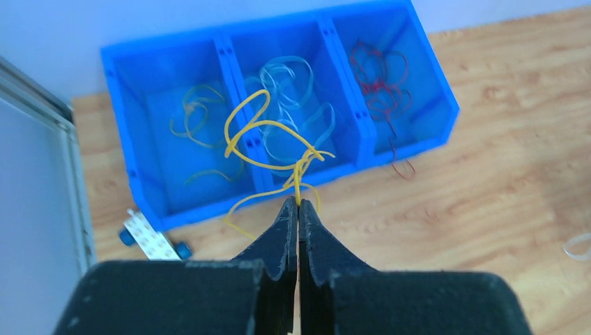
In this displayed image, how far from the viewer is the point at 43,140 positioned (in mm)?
435

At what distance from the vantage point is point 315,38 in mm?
464

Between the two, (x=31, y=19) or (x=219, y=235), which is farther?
(x=219, y=235)

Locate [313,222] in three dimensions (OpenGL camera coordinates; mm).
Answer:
(5, -19, -111)

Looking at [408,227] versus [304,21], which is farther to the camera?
[408,227]

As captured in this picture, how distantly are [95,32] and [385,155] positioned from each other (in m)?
0.424

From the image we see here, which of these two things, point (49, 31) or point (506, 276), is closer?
point (49, 31)

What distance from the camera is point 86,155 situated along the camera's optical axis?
0.455 meters

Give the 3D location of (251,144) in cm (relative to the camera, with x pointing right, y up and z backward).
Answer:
(-6.3, 3.3, -38.3)

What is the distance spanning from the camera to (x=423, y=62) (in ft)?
1.550

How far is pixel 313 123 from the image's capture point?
20.37 inches

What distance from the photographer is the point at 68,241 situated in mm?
430

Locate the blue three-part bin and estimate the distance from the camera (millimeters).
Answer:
(417, 84), 498 millimeters

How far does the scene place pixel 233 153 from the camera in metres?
0.486

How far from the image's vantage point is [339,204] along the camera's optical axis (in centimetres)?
49.6

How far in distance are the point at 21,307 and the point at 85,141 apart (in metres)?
0.238

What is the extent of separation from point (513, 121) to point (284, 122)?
45.5 centimetres

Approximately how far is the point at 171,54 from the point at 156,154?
15.0 centimetres

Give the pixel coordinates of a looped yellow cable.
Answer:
(265, 125)
